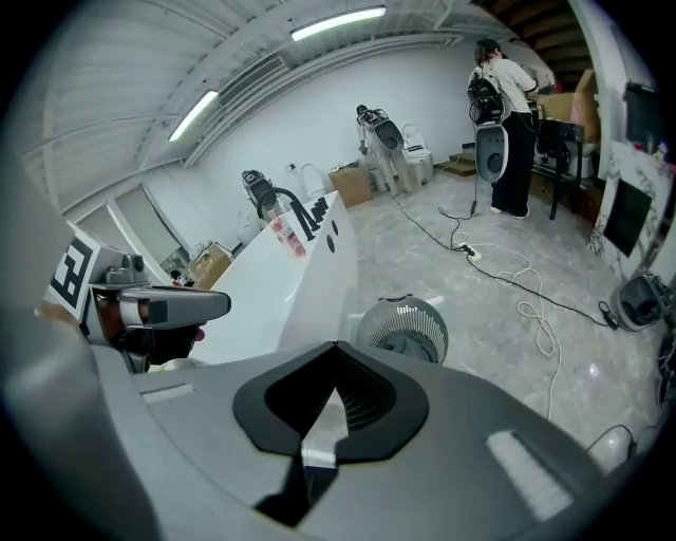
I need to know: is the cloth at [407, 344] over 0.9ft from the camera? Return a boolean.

True

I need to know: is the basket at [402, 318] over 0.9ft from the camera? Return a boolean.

True

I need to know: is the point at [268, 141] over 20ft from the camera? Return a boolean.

False

